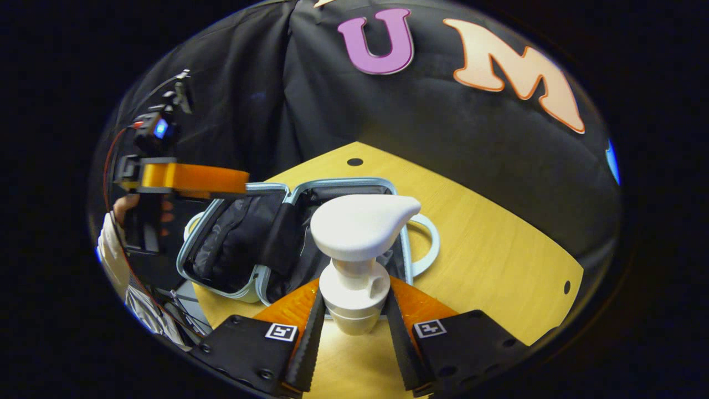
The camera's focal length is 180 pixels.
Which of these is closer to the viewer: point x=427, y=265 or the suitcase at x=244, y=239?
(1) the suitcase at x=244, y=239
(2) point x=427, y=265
(2) point x=427, y=265
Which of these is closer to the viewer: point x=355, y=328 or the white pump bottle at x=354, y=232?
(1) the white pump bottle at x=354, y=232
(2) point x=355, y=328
(1) the white pump bottle at x=354, y=232
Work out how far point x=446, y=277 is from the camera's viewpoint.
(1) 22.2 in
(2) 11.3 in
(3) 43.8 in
(2) 11.3 in
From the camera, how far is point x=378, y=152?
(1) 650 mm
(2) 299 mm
(1) 650 mm
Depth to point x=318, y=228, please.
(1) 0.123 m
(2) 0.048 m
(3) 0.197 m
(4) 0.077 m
(4) 0.077 m
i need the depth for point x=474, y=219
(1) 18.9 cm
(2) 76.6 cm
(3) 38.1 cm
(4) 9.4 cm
(3) 38.1 cm
